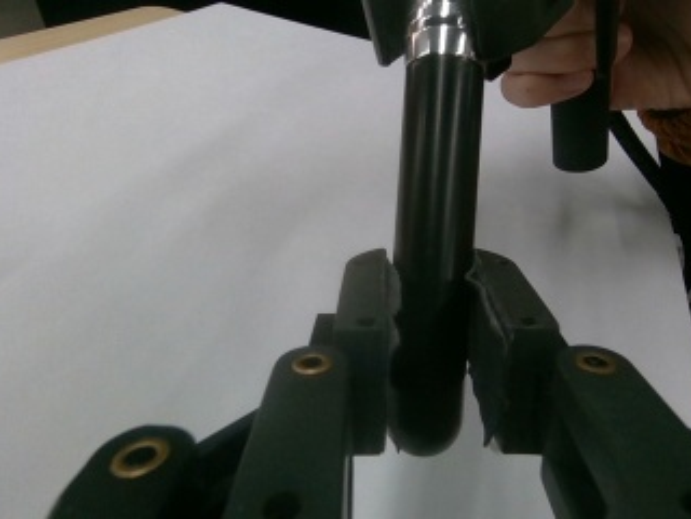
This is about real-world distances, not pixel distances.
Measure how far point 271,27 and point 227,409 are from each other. Approx. 46.9 cm
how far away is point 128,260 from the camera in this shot Approx. 22.6 cm
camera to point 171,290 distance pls Approx. 21.3 cm
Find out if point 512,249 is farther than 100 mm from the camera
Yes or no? Yes
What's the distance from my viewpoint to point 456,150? Approx. 8.2 cm
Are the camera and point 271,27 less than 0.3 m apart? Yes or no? No
